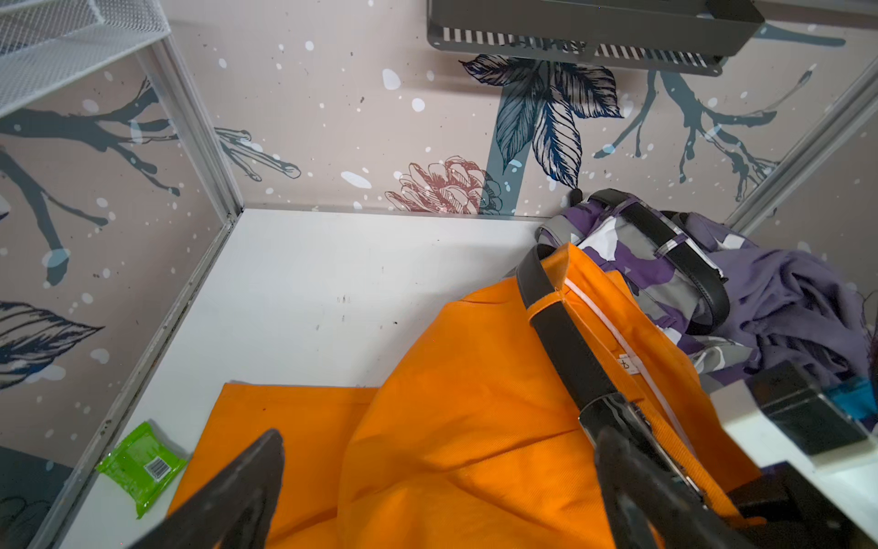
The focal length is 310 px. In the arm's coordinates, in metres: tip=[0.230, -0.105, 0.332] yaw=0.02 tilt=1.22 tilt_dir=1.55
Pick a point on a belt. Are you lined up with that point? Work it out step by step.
Belt: pixel (561, 342)
Going straight down, the gripper lands at: (402, 537)
Gap right in the image ~ 0.129 m
Gap up in the image ~ 0.116 m
Image right, in the arm's axes = (cos(yaw), sin(yaw)) = (cos(0.02), sin(0.02)) = (1.000, 0.020)
Image up, in the arm's axes = (-sin(yaw), cos(yaw)) = (-0.020, 1.000)
Move = gap right * image right + gap up * image up = 0.129 * (1.000, 0.020) + 0.116 * (-0.020, 1.000) = (0.127, 0.119) m
Goal = tip + move = (0.230, -0.105) + (0.127, 0.119) = (0.357, 0.014) m
Distance to move = sqrt(0.127**2 + 0.119**2) = 0.174 m
Lined up (within 0.02 m)? 0.174 >= 0.02, so no
